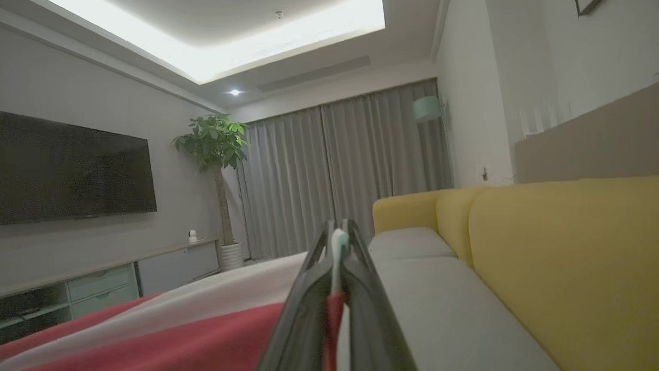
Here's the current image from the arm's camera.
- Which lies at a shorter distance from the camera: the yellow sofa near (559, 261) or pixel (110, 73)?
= yellow sofa near (559, 261)
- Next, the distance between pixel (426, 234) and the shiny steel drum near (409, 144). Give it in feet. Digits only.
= no shiny steel drum in view
